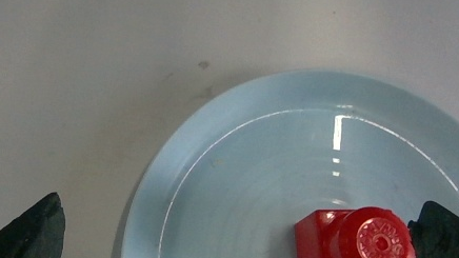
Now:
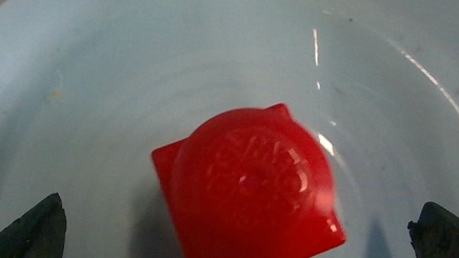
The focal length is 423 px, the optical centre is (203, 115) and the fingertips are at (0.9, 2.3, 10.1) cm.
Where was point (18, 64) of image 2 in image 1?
[201, 141]
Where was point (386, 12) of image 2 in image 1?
[429, 141]
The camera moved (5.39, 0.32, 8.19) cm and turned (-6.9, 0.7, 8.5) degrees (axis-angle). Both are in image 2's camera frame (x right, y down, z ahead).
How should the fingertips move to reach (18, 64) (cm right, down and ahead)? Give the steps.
In image 1: (201, 141)
Lens distortion: small
With the camera's turn undone = (201, 141) rotated by (6.9, -0.7, -8.5) degrees = (196, 91)
Shift in x = 196 - 18 = 178 px
Pixels from centre = 196 - 203 = -7 px
Depth = (focal length * move right - pixels from centre * move ahead) / shift = (423 * 5.39 - (-7) * 8.19) / 178 = (2279.97 - (-57.33)) / 178 = 2337.3 / 178 = 13.1 cm
Right of the camera = (x - centre x) * depth / focal length = (18 - 203) * 13.1 / 423 = -5.7 cm
Down from the camera = (y - centre y) * depth / focal length = (64 - 115) * 13.1 / 423 = -1.6 cm
Offset = (right, down, depth) - fingertips = (-5.7, -1.6, 13.1) - (0.9, 2.3, 10.1) = (-6.6, -3.9, 3.0) cm
Between the fingers? no
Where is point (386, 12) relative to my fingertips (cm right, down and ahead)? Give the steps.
In image 1: (429, 141)
Lens distortion: small
With the camera's turn undone = (429, 141) rotated by (6.9, -0.7, -8.5) degrees = (421, 57)
Shift in y = 57 - 12 = 45 px
Pixels from centre = 57 - 115 = -58 px
Depth = (focal length * move down - pixels from centre * move ahead) / shift = (423 * 0.32 - (-58) * 8.19) / 45 = (135.36 - (-475.02)) / 45 = 610.38 / 45 = 13.6 cm
Right of the camera = (x - centre x) * depth / focal length = (386 - 203) * 13.6 / 423 = 5.9 cm
Down from the camera = (y - centre y) * depth / focal length = (12 - 115) * 13.6 / 423 = -3.3 cm
Offset = (right, down, depth) - fingertips = (5.9, -3.3, 13.6) - (0.9, 2.3, 10.1) = (5.0, -5.6, 3.5) cm
Between the fingers? no
